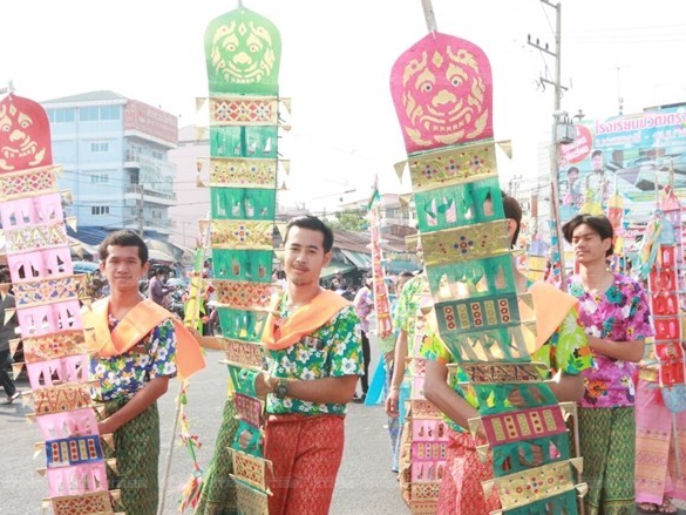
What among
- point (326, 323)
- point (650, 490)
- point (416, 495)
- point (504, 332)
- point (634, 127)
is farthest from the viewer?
point (634, 127)

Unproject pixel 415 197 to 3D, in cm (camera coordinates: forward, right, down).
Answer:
(228, 21, -18)

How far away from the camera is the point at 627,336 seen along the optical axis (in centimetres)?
361

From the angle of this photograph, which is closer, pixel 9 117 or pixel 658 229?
pixel 9 117

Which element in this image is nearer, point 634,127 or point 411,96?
point 411,96

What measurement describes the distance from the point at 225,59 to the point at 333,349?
127cm

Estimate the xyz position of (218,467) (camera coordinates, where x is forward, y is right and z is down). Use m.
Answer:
(4.22, -0.68, 1.15)

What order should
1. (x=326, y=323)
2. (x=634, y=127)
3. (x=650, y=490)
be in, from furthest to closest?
1. (x=634, y=127)
2. (x=650, y=490)
3. (x=326, y=323)

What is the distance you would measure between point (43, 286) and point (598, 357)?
8.12 feet

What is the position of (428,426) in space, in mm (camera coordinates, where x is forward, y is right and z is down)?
(3953, 440, 868)

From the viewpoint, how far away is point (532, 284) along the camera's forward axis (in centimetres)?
262

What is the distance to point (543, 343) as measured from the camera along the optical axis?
249 centimetres

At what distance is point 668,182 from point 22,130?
4.60 metres

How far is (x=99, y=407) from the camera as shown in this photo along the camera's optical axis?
10.4 feet

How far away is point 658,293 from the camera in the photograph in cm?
559

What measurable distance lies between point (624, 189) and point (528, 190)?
5.59 m

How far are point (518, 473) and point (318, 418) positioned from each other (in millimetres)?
1016

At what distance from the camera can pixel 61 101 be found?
48753mm

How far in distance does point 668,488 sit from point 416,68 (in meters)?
4.02

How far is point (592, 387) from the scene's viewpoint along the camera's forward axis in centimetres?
356

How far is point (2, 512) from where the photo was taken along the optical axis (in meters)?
5.02

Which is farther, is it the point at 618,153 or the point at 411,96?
the point at 618,153

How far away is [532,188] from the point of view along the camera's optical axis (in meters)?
30.4
